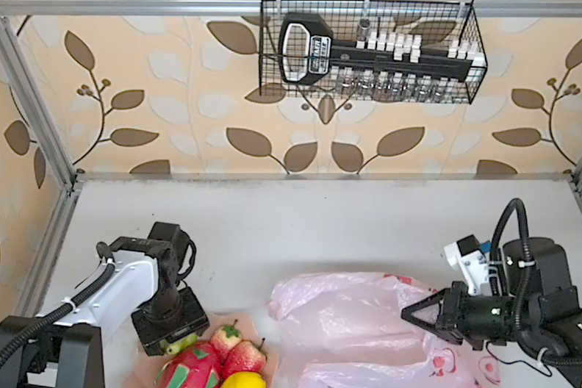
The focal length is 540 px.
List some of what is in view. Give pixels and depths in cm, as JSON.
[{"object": "black socket set holder", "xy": [309, 53], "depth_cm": 85.6}]
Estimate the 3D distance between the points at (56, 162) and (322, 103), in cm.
60.7
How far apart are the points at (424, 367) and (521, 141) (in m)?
0.695
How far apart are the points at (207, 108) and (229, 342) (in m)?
0.496
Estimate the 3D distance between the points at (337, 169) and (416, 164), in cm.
17.9
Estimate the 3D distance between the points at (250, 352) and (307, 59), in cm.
48.1
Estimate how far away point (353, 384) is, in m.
0.708
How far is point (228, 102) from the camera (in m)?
1.103
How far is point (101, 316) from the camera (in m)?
0.535
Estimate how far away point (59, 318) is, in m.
0.519
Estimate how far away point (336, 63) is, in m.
0.866
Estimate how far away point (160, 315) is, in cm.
77.7
